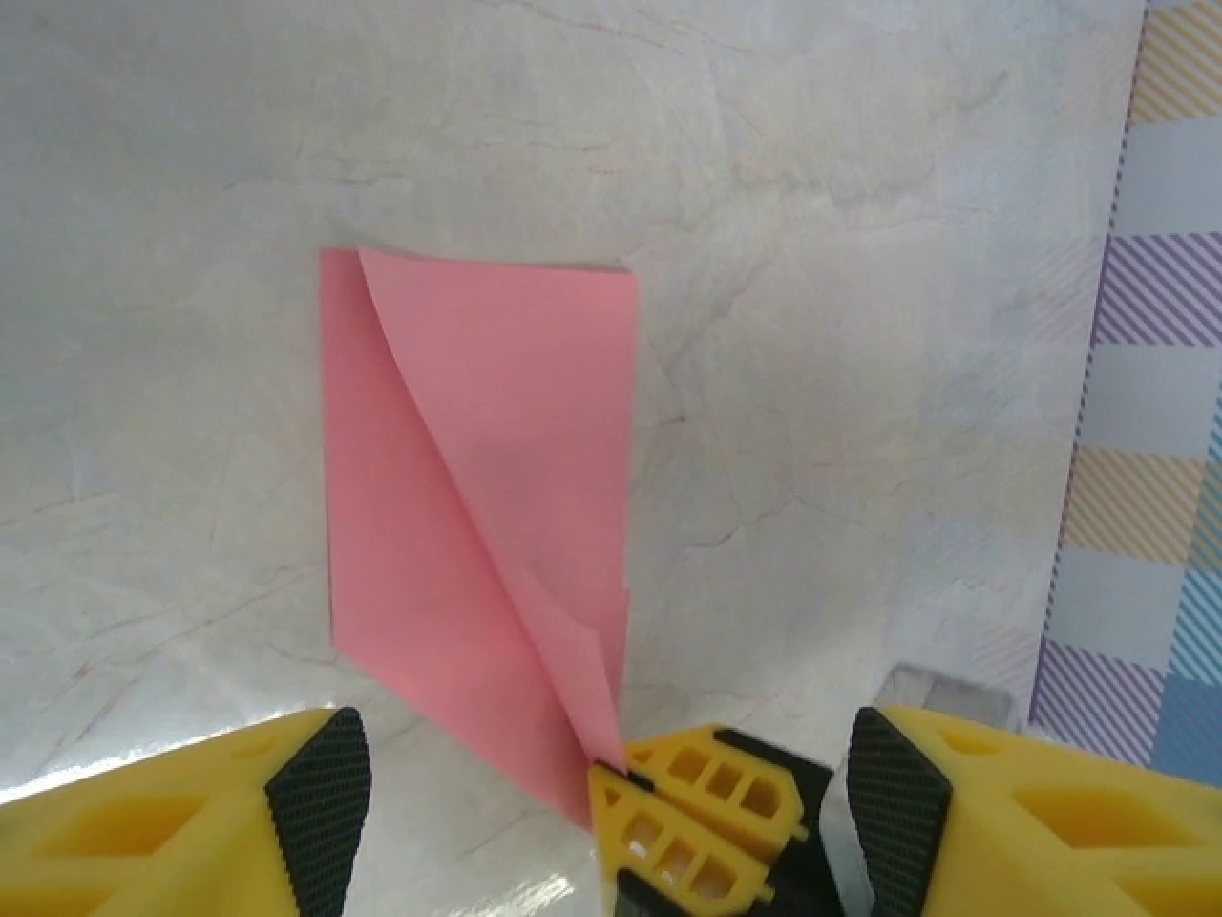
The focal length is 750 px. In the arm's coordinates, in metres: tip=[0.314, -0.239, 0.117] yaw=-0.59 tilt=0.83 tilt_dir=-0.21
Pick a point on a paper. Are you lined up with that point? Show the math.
Paper: at (478, 381)
Where the gripper would land if lowered vertically: (276, 571)
Error right in the picture ≈ 0.053 m
Error up in the picture ≈ 0.038 m
Picture right, in the arm's axes = (cos(yaw), sin(yaw)) = (cos(-0.59), sin(-0.59)) = (0.831, -0.556)
Picture up, in the arm's axes = (-sin(yaw), cos(yaw)) = (0.556, 0.831)
Move = error right * picture right + error up * picture up = 0.053 * (0.831, -0.556) + 0.038 * (0.556, 0.831) = (0.065, 0.002) m
New position = tip + move = (0.314, -0.239) + (0.065, 0.002) = (0.379, -0.237) m
Distance to move = sqrt(0.065^2 + 0.002^2) = 0.065 m
Lined up (within 0.02 m)? 0.065 >= 0.02, so no
